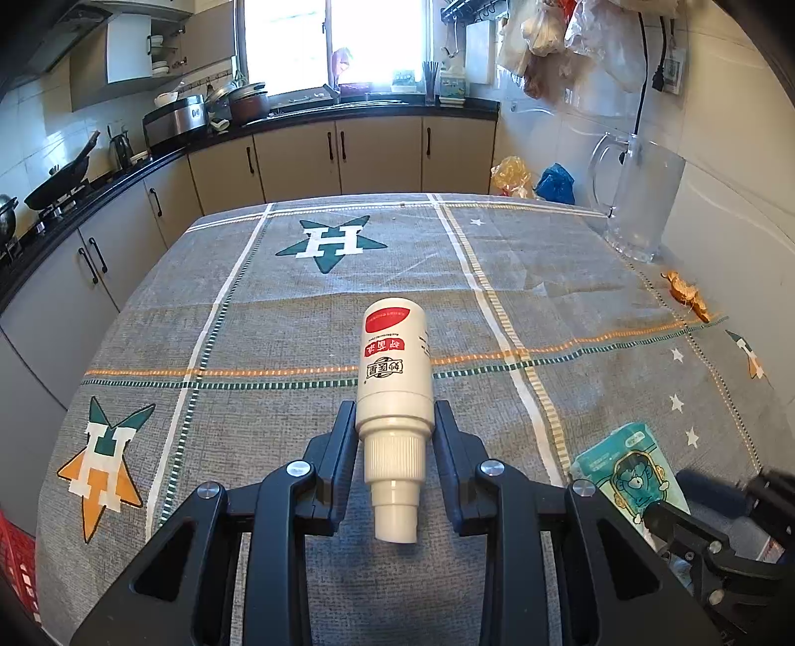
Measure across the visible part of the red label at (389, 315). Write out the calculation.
True size ~ 2.0 cm
Opposite edges: (365, 325), (408, 309)
Size in pixels = sqrt((408 - 365)**2 + (325 - 309)**2) = 46 px
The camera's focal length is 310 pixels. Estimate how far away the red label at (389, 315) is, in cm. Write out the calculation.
Depth = focal length * true size / size in pixels = 310 * 2.0 / 46 = 13.5 cm
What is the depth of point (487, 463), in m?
0.079
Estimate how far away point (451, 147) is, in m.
1.160
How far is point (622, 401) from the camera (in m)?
0.152
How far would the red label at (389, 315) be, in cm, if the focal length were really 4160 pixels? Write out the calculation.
Depth = focal length * true size / size in pixels = 4160 * 2.0 / 46 = 180.9 cm
